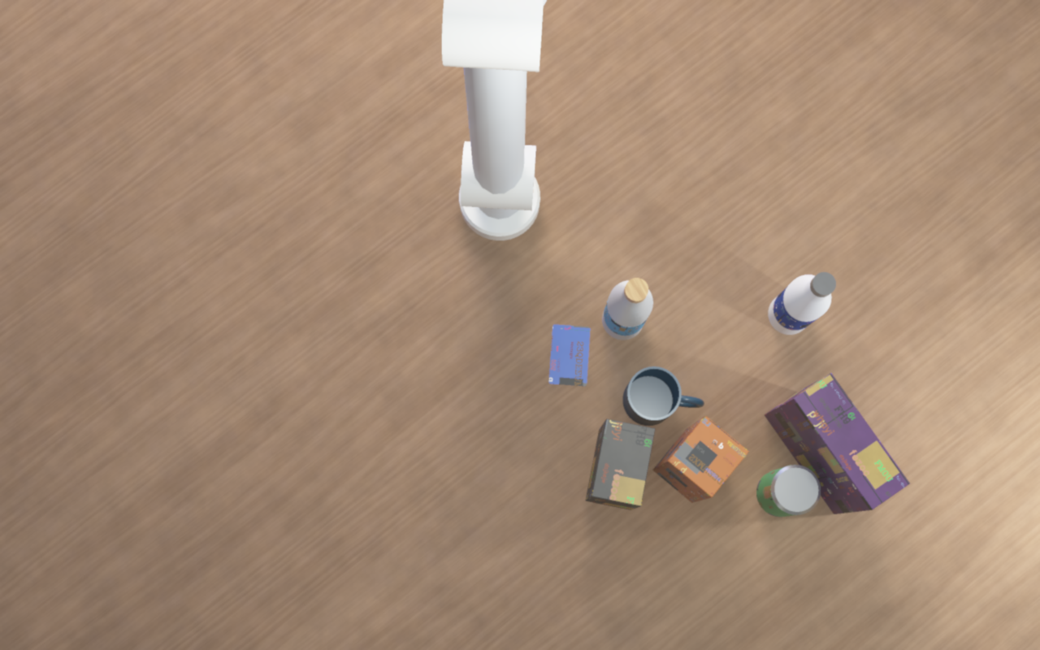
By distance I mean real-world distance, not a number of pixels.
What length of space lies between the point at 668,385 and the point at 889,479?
354 mm

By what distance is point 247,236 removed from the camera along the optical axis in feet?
6.558

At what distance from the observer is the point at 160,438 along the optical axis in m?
1.951

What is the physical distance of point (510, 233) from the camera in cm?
196.7

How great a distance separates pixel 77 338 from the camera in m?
1.974

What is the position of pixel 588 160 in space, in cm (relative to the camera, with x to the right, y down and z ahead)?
(10.1, -24.1, 201.9)

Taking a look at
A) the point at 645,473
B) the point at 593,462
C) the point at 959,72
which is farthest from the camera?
the point at 959,72

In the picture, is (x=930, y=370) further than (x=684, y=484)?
Yes

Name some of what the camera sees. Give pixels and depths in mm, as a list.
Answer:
- can (788, 491): 1820 mm
- box (620, 465): 1780 mm

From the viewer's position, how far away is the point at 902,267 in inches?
78.50

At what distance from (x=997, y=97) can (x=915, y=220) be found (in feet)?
0.748

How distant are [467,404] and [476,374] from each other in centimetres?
4.5

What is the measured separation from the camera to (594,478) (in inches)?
70.82

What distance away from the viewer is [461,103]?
6.667 feet

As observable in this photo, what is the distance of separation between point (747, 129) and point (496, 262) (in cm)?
42.1

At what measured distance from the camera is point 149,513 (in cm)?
193.4

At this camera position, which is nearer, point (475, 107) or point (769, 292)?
point (475, 107)

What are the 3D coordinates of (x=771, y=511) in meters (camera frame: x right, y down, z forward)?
(0.345, 0.256, 1.892)
